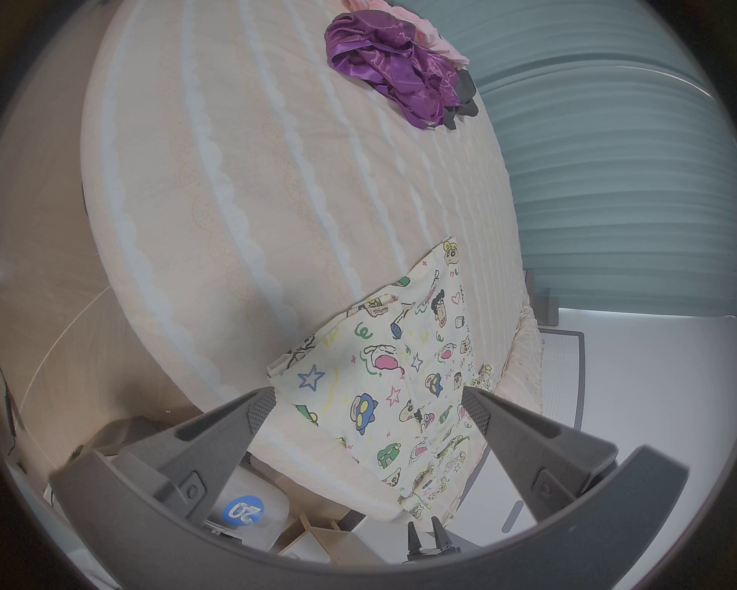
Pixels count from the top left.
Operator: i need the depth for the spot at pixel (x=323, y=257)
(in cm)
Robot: 17.8 cm.
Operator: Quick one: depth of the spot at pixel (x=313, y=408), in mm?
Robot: 158 mm.
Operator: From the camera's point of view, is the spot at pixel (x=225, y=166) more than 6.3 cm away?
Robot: yes
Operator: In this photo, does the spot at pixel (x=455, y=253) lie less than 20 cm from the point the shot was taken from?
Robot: no
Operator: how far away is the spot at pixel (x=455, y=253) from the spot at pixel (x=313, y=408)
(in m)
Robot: Estimated: 0.306 m.
